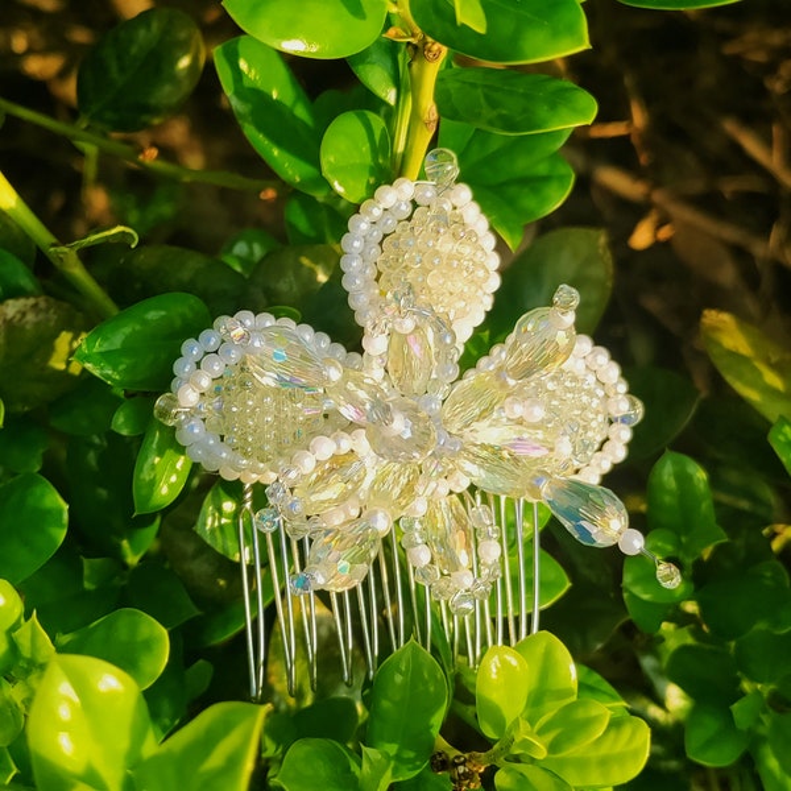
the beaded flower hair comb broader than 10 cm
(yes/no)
No
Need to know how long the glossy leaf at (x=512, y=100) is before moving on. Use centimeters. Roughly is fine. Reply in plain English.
End to end, the glossy leaf at (x=512, y=100) spans about 3 cm.
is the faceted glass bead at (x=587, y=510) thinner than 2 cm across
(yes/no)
Yes
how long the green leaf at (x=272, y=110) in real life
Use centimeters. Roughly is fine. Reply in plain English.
Measured end to end, the green leaf at (x=272, y=110) is approximately 3 cm.
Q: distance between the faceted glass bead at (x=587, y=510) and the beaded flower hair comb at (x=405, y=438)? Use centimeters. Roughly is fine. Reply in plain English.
The 3D distance between the faceted glass bead at (x=587, y=510) and the beaded flower hair comb at (x=405, y=438) comes to 3 cm.
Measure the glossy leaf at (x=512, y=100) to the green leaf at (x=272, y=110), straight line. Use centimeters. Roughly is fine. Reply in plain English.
In the real scene, the glossy leaf at (x=512, y=100) and the green leaf at (x=272, y=110) are separated by 5 cm, point to point.
